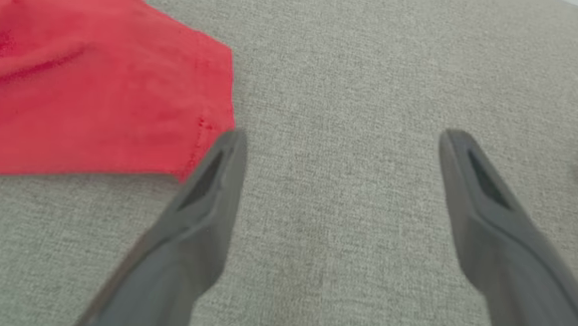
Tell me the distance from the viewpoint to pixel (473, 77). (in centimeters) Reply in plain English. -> From the lens, pixel (473, 77) is about 28.1 centimeters away.
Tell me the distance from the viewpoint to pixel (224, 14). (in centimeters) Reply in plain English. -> From the lens, pixel (224, 14) is about 27.1 centimeters away.
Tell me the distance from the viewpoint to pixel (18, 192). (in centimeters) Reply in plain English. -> From the lens, pixel (18, 192) is about 19.3 centimeters away.
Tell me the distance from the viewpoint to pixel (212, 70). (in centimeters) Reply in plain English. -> From the lens, pixel (212, 70) is about 22.6 centimeters away.
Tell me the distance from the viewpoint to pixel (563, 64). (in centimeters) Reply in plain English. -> From the lens, pixel (563, 64) is about 31.7 centimeters away.
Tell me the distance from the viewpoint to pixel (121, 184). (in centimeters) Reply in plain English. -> From the lens, pixel (121, 184) is about 20.1 centimeters away.
